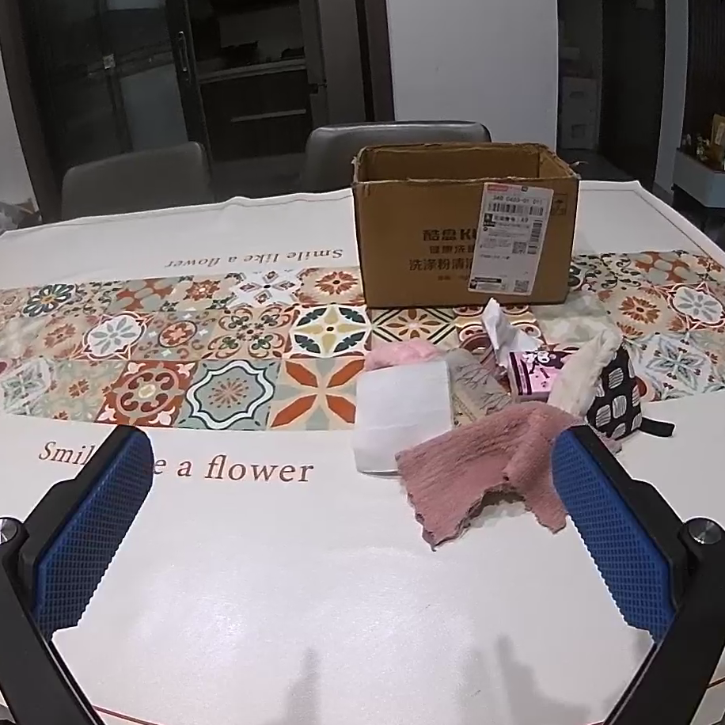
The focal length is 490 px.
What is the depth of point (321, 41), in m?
1.680
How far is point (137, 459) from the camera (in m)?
0.099
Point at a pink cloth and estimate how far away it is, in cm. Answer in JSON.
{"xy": [386, 354], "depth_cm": 40.4}
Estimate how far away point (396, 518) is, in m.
0.324
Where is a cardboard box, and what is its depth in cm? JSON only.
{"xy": [426, 241], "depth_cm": 49.9}
